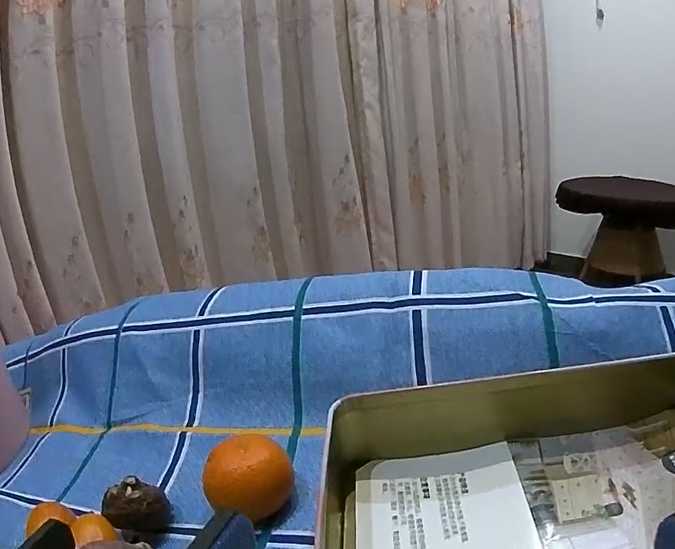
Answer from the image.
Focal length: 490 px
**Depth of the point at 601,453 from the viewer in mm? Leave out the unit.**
207

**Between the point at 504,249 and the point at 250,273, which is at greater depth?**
point at 504,249

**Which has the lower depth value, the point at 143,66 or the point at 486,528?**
point at 486,528

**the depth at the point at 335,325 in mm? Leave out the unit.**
304

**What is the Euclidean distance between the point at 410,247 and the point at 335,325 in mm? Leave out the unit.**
1366

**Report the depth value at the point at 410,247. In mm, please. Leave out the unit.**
1642

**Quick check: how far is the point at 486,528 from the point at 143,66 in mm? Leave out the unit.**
1118

